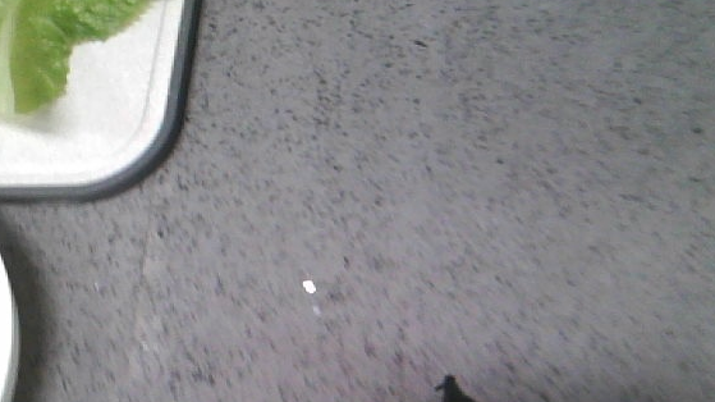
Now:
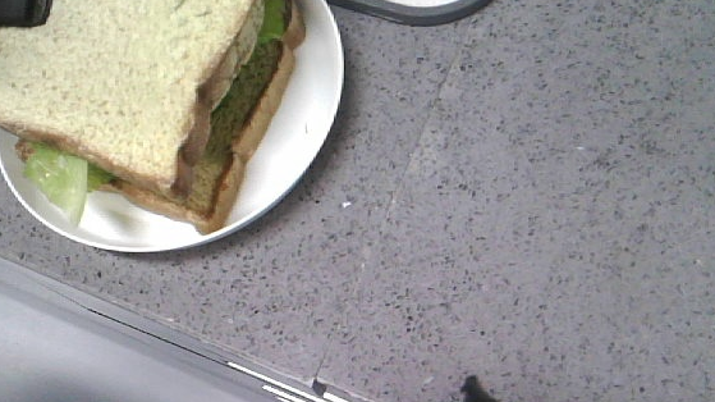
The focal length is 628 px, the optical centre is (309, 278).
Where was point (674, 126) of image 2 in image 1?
[395, 230]
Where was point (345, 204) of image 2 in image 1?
out of view
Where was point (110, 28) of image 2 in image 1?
out of view
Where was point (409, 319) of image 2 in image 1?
out of view
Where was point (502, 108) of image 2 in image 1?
[214, 267]
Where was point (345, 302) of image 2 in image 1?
out of view
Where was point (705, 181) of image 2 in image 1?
[444, 281]
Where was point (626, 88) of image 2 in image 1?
[335, 205]
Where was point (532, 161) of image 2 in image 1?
[264, 318]
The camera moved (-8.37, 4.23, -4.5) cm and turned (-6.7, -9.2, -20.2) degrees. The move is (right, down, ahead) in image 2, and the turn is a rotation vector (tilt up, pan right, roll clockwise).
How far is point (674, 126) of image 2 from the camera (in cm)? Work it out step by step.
Same point in image 1: (395, 230)
Lens distortion: small
With the camera's turn undone = (395, 230) rotated by (6.7, 9.2, 20.2) degrees = (526, 206)
Shift in x = 526 - 674 = -148 px
Pixels from centre = 526 - 309 = 217 px
Depth = (focal length * move right - pixels from centre * move ahead) / shift = (628 * (-8.37) - 217 * (-4.5)) / (-148) = (-5256.36 - (-976.5)) / (-148) = -4279.86 / (-148) = 28.9 cm
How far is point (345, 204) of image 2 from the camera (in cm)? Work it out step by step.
Same point in image 1: out of view, so can't triangulate
Depth by eye: about 30.8 cm
